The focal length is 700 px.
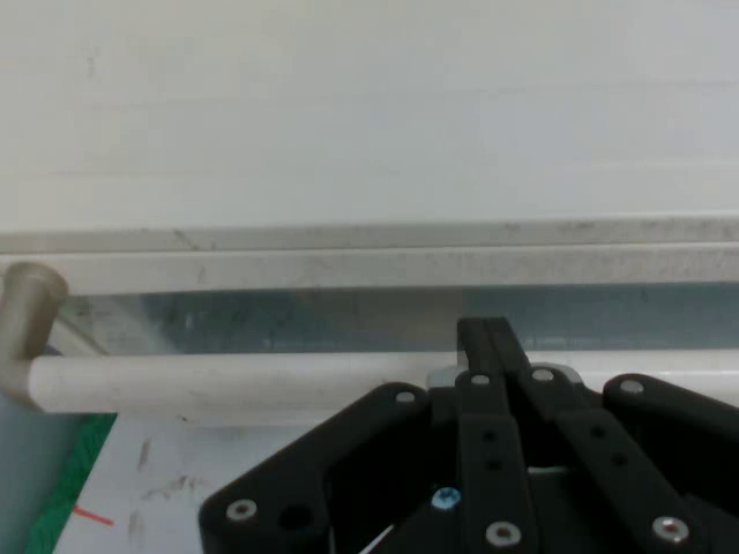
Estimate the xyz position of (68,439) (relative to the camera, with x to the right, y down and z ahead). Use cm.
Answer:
(-32.9, 17.9, 77.1)

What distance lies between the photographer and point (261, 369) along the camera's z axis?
9.28 inches

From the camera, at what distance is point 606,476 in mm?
108

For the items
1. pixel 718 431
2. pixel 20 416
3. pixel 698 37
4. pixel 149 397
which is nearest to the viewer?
pixel 718 431

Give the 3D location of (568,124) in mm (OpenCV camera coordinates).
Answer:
(70, -54, 249)

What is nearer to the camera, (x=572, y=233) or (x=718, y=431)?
(x=718, y=431)

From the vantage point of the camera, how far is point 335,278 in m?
0.269

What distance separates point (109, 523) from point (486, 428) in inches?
18.60

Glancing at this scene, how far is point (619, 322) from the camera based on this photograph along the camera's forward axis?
53.5 cm

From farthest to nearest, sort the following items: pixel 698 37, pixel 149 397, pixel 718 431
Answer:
pixel 698 37
pixel 149 397
pixel 718 431

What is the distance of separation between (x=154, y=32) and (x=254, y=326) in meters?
0.291

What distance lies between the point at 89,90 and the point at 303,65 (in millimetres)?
81

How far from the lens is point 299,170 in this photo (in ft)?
0.810

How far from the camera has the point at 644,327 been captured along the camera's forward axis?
0.533 meters

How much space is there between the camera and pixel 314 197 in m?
0.242

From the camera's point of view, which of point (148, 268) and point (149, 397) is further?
point (148, 268)

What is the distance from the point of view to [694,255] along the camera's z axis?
253 millimetres

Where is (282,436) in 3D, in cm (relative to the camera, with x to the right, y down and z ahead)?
(-6.8, 12.4, 53.9)

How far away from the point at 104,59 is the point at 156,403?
0.444 ft

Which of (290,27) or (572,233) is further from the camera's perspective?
(290,27)

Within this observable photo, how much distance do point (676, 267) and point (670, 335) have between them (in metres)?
0.296

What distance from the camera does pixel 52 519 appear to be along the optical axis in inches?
28.39

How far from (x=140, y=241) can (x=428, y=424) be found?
5.80 inches
